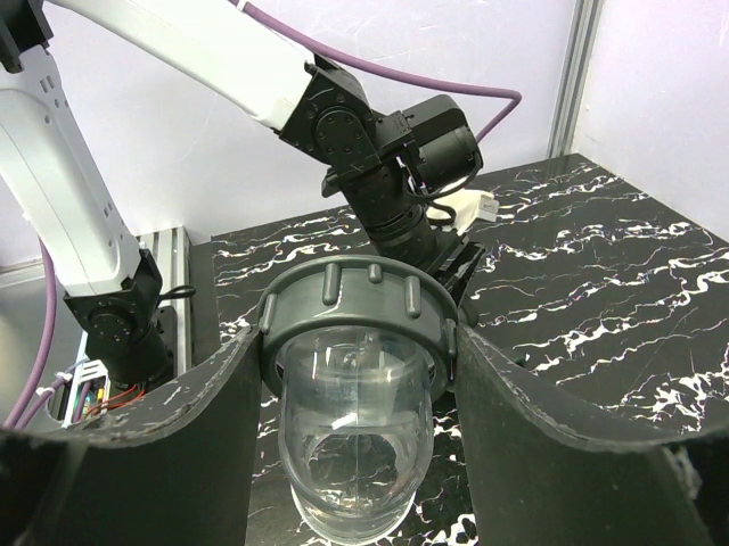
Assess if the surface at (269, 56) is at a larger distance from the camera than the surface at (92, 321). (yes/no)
No
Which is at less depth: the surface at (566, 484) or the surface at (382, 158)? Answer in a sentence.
Measured from the camera, the closer of the surface at (566, 484) and the surface at (382, 158) is the surface at (566, 484).
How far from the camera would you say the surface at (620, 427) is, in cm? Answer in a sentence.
The camera sees the surface at (620, 427) at a depth of 6.7 cm.
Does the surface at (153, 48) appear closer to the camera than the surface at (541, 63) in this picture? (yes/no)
Yes
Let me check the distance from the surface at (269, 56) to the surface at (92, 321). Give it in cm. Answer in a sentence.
Between the surface at (269, 56) and the surface at (92, 321), the distance is 29.2 cm.
